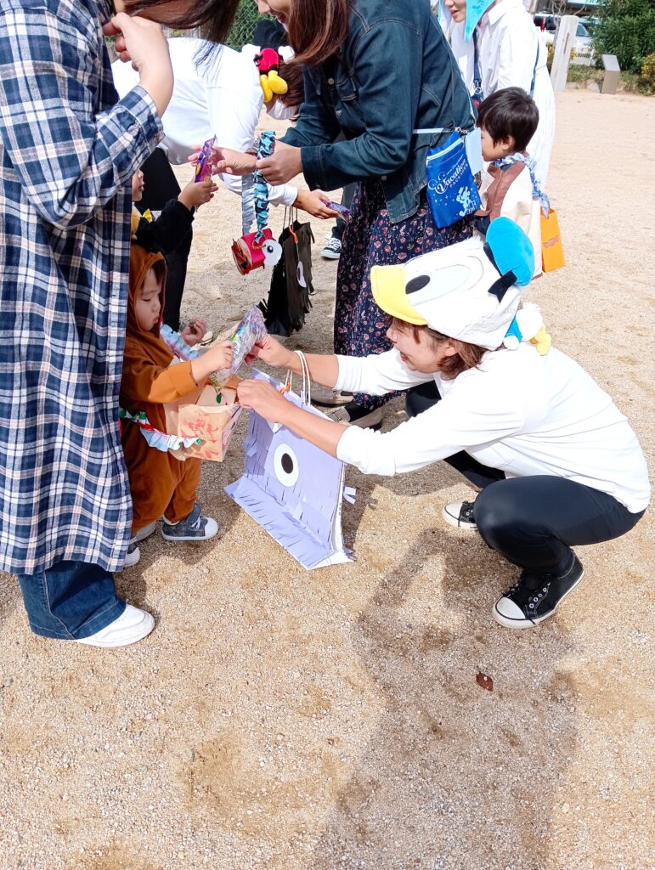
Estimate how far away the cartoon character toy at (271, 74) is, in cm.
213.1
